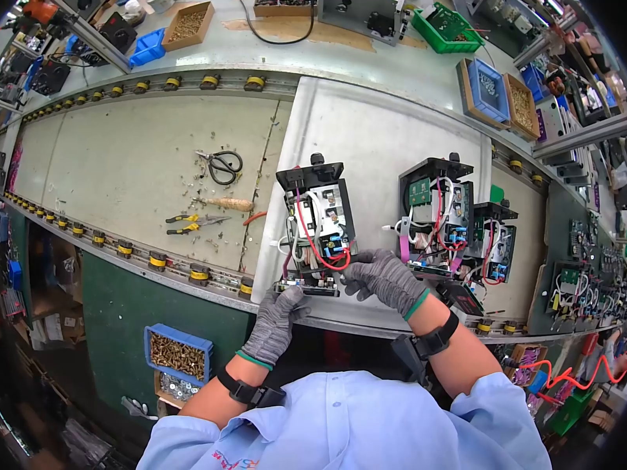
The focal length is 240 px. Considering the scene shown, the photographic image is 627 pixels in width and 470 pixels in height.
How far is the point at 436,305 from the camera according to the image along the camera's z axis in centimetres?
31.0

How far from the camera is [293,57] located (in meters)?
0.533

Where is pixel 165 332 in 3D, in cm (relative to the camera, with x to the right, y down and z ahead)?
(-38.3, 25.5, 50.4)

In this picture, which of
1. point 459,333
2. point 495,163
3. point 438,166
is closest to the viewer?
point 459,333

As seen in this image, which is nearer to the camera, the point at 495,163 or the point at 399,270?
the point at 399,270

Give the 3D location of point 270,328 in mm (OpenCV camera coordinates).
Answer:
(-67, 149, 359)

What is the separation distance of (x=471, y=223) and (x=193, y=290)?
650 mm

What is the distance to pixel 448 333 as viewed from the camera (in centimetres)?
29.0

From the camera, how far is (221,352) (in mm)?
546

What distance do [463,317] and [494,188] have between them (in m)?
0.428

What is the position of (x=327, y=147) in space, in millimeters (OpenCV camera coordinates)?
(36, -209, 548)

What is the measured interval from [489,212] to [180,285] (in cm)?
75.1

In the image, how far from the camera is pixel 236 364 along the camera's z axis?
1.104ft

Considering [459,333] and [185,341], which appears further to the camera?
[185,341]

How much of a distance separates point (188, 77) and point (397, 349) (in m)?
0.891

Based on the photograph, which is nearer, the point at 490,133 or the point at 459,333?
the point at 459,333

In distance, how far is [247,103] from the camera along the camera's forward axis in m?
0.614

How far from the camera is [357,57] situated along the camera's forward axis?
1.755 feet

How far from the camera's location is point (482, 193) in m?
0.553

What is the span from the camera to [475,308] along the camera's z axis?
1.358 feet

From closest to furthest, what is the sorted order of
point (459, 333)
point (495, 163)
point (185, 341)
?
point (459, 333), point (185, 341), point (495, 163)

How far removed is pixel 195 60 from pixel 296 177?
0.563m

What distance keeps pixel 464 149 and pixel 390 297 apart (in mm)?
502
